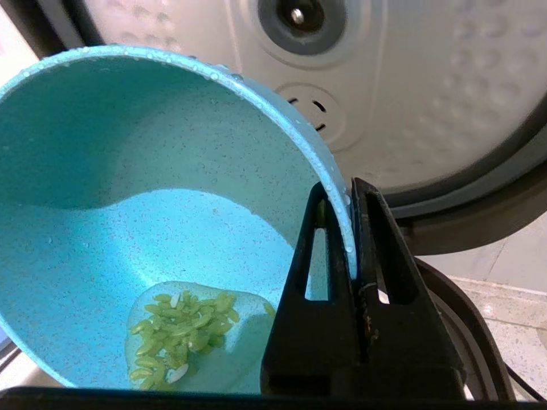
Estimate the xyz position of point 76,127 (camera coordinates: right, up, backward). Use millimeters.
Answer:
(-73, 29, -144)

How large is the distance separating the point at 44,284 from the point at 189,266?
59mm

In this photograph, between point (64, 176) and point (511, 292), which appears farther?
point (511, 292)

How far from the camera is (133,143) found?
158mm

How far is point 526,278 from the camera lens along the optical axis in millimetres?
363

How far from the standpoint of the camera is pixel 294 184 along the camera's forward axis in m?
0.150

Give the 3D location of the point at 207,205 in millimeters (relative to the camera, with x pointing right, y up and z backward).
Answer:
(-29, 0, -169)

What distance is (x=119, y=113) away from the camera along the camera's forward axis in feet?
0.475

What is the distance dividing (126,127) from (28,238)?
0.197 feet

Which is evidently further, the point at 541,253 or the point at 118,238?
the point at 541,253

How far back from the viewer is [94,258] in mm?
175

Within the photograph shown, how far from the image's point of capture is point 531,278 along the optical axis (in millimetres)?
362

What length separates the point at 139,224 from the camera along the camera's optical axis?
178 millimetres

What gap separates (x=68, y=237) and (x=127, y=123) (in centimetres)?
5.9

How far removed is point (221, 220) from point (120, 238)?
49 mm

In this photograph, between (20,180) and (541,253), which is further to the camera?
(541,253)

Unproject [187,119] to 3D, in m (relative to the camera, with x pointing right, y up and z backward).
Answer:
(-0.033, 0.033, -0.147)

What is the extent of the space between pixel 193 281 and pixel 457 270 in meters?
0.324

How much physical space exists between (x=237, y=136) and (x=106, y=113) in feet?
0.160

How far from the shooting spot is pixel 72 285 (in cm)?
16.9

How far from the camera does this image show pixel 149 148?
0.524 feet
